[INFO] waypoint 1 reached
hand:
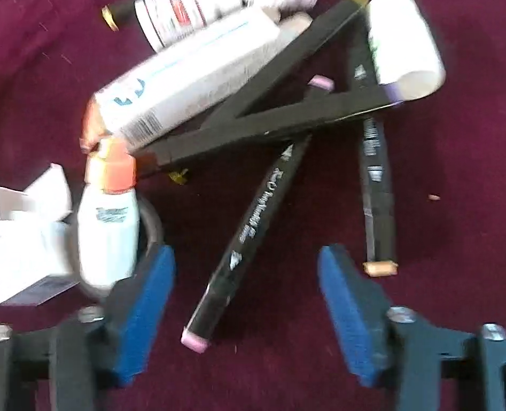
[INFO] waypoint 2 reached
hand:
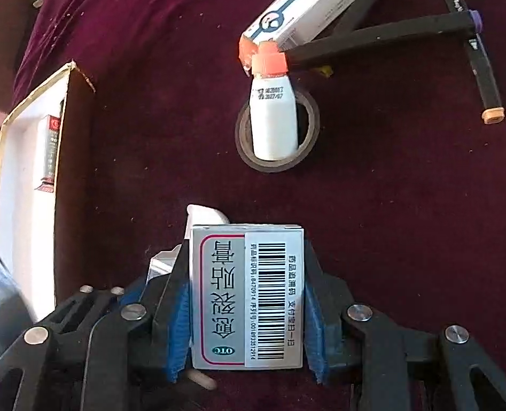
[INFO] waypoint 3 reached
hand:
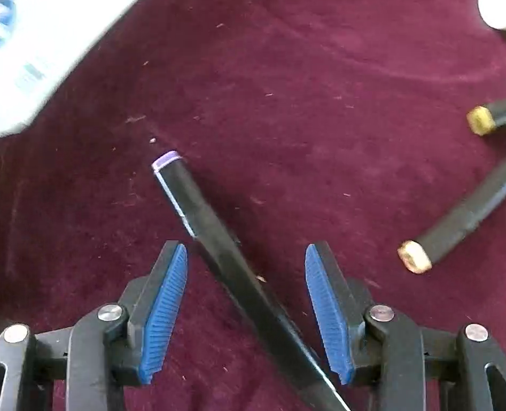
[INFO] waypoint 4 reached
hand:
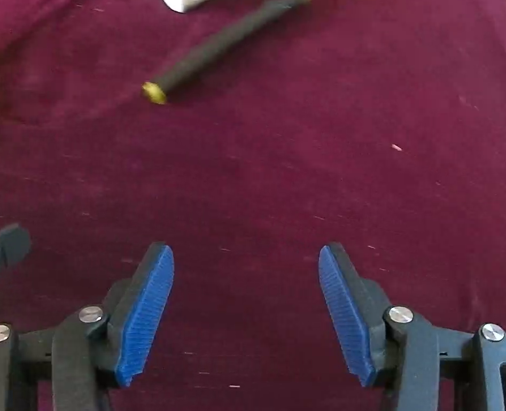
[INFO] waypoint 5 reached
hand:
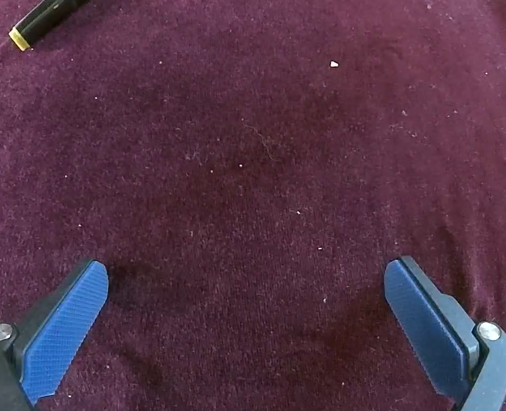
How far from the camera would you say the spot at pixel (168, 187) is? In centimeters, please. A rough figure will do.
12

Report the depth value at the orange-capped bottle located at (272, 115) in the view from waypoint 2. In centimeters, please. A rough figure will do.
18

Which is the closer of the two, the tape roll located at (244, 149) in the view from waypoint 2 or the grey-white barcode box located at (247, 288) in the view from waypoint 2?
grey-white barcode box

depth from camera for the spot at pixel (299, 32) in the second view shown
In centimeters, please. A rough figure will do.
20

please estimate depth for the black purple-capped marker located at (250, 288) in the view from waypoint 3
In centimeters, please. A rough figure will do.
11

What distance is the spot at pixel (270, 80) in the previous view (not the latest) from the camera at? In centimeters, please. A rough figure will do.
20

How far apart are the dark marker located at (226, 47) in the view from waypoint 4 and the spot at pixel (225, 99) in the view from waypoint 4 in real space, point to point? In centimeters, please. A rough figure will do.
4

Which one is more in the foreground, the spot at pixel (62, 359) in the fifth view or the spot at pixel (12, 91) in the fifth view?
spot at pixel (62, 359) in the fifth view

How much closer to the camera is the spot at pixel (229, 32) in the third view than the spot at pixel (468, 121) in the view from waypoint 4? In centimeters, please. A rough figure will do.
4

